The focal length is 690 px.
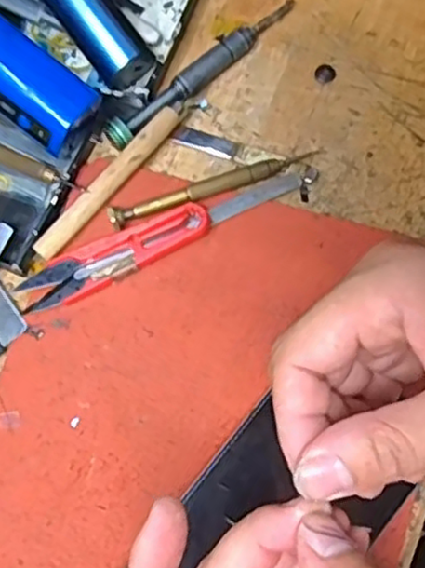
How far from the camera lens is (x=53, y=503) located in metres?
0.32

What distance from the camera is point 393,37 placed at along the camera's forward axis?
381 mm

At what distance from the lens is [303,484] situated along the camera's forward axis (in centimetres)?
22.1

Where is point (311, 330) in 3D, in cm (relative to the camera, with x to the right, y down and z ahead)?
(3.2, 1.5, 22.5)

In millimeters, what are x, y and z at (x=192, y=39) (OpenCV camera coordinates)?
(-12, -135, 391)

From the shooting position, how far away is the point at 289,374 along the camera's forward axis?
227 mm

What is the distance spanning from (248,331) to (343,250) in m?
0.06

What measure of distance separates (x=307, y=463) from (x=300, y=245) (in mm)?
147

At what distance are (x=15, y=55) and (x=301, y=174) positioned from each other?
0.15 metres

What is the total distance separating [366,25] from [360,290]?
22.0cm

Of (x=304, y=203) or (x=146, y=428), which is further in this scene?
(x=304, y=203)

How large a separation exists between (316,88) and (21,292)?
0.621ft

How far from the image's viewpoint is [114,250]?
13.48 inches

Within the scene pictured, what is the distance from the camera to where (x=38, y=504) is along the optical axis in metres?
0.32

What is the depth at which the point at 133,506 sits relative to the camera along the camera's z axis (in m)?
0.31

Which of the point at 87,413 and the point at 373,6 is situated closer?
the point at 87,413

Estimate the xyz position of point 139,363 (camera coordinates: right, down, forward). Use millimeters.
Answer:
(-35, 39, 333)

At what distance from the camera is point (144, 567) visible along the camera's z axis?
224mm

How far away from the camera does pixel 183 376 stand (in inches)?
12.98

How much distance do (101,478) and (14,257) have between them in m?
0.12
